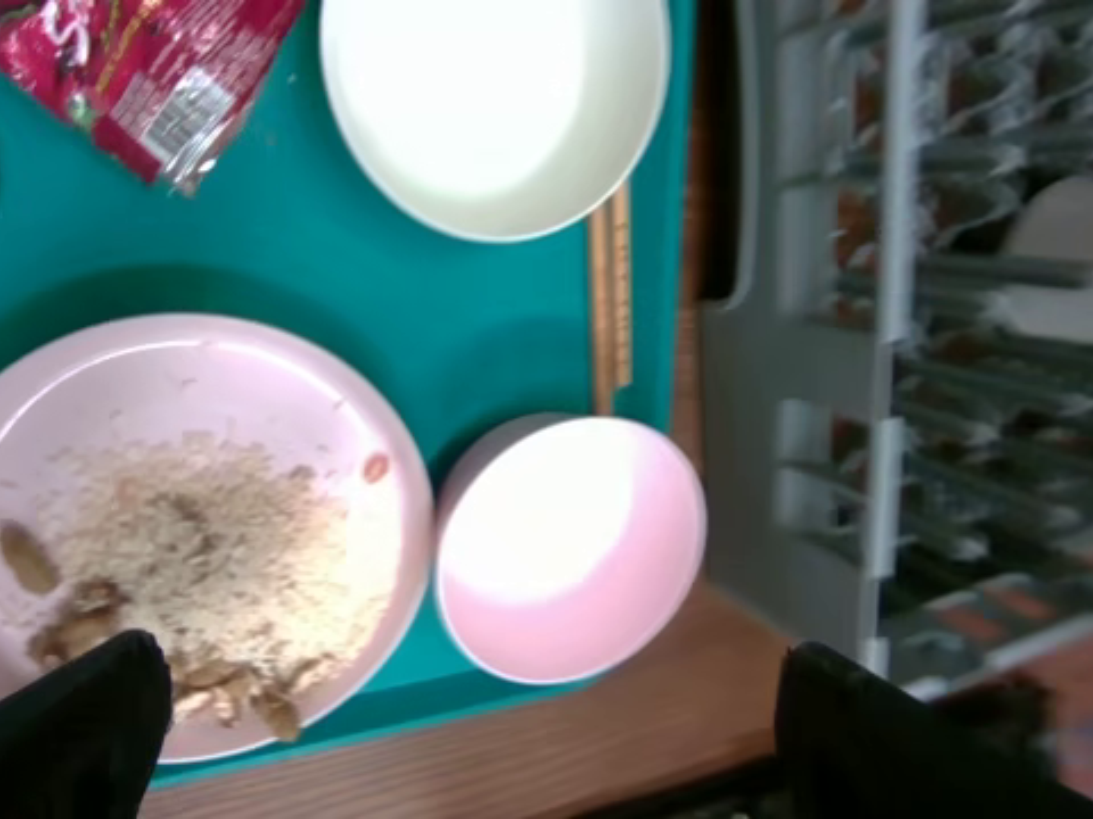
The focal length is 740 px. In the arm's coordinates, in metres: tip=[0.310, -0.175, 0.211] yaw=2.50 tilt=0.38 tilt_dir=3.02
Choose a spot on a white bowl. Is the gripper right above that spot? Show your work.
White bowl: pixel (497, 94)
Spot straight below the gripper: (299, 366)
Error right in the image ≈ 0.072 m
Error up in the image ≈ 0.097 m
Image right, in the arm's axes = (cos(yaw), sin(yaw)) = (cos(2.50), sin(2.50)) = (-0.801, 0.598)
Image up, in the arm's axes = (-sin(yaw), cos(yaw)) = (-0.598, -0.801)
Move = error right × image right + error up × image up = 0.072 × (-0.801, 0.598) + 0.097 × (-0.598, -0.801) = (-0.116, -0.035) m
Goal = tip + move = (0.310, -0.175) + (-0.116, -0.035) = (0.194, -0.210) m
Length of the move = √((-0.116)² + (-0.035)²) = 0.121 m
Lined up (within 0.02 m)? 0.121 ≥ 0.02, so no
